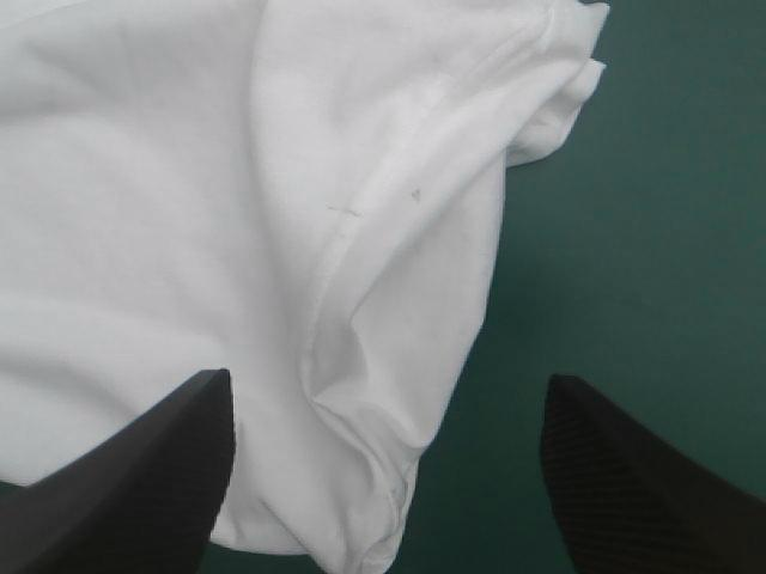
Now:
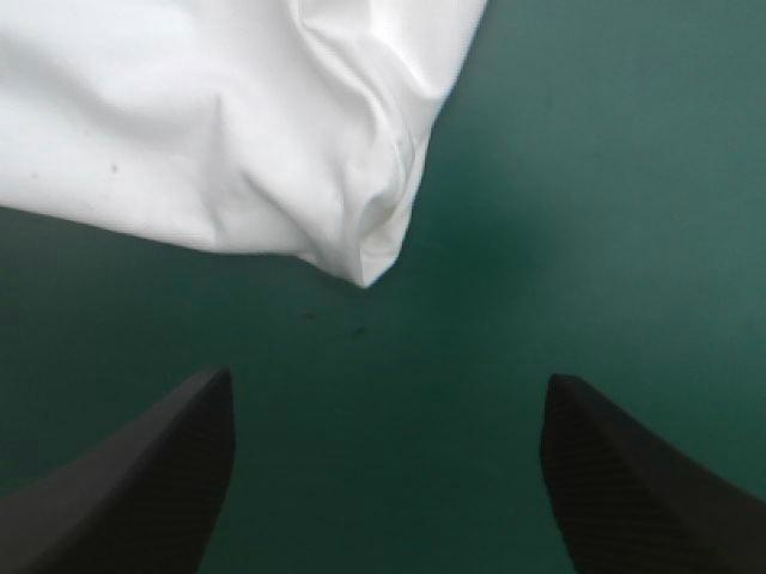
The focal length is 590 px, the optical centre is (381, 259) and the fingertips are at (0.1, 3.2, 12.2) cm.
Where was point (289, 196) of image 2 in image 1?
[299, 529]
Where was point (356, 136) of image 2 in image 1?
[357, 483]
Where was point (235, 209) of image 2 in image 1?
[252, 522]
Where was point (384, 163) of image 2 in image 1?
[380, 513]
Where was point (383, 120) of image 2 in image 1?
[380, 474]
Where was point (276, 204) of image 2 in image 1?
[288, 529]
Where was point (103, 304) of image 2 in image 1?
out of view
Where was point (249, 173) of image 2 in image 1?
[266, 502]
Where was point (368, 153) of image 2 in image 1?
[366, 503]
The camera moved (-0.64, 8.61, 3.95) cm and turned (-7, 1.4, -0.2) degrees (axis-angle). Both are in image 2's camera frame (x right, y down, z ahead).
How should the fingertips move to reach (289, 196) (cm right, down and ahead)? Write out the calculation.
Match in image 1: (299, 529)
Lens distortion: small
With the camera's turn undone = (299, 529) rotated by (7, -1.4, 0.2) degrees = (288, 447)
Shift in y = 447 - 196 = 251 px
Pixels from centre = 447 - 259 = 188 px
Depth = (focal length × move down - pixels from centre × move ahead) / shift = (590 × 8.61 - 188 × 3.95) / 251 = (5079.9 - 742.6) / 251 = 4337.3 / 251 = 17.3 cm
Right of the camera = (x - centre x) × depth / focal length = (289 - 381) × 17.3 / 590 = -2.7 cm
Down from the camera = (y - centre y) × depth / focal length = (196 - 259) × 17.3 / 590 = -1.8 cm
From the fingertips = (right, down, depth) - fingertips = (-2.7, -1.8, 17.3) - (0.1, 3.2, 12.2) = (-2.8, -5.0, 5.1) cm
If I closed now, would that point be between the fingertips? no
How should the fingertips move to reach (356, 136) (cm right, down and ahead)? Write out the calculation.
Match in image 1: (357, 483)
Lens distortion: small
With the camera's turn undone = (357, 483) rotated by (7, -1.4, 0.2) degrees = (343, 404)
Shift in y = 404 - 136 = 268 px
Pixels from centre = 404 - 259 = 145 px
Depth = (focal length × move down - pixels from centre × move ahead) / shift = (590 × 8.61 - 145 × 3.95) / 268 = (5079.9 - 572.75) / 268 = 4507.15 / 268 = 16.8 cm
Right of the camera = (x - centre x) × depth / focal length = (356 - 381) × 16.8 / 590 = -0.7 cm
Down from the camera = (y - centre y) × depth / focal length = (136 - 259) × 16.8 / 590 = -3.5 cm
From the fingertips = (right, down, depth) - fingertips = (-0.7, -3.5, 16.8) - (0.1, 3.2, 12.2) = (-0.8, -6.7, 4.6) cm
If I closed now, would that point be between the fingertips? no
